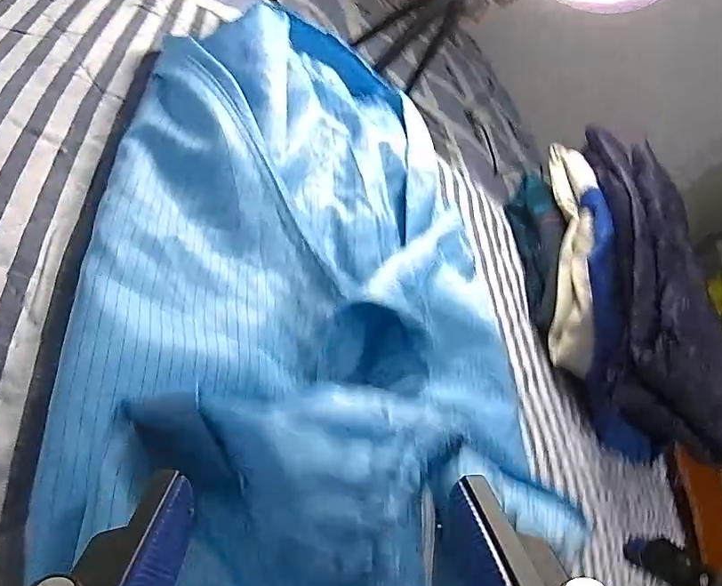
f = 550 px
more distant of the point at x=627, y=317 / the point at x=339, y=322 ... the point at x=627, y=317
camera distance difference the light blue garment at x=278, y=317 vs the point at x=170, y=375 ... 6 cm
distance from camera to the point at x=307, y=94 ... 40 cm
measured distance the point at x=170, y=375 to the light blue garment at x=278, y=317 ... 7 cm
distance between the point at x=339, y=322 and the point at x=627, y=317 ... 34 cm
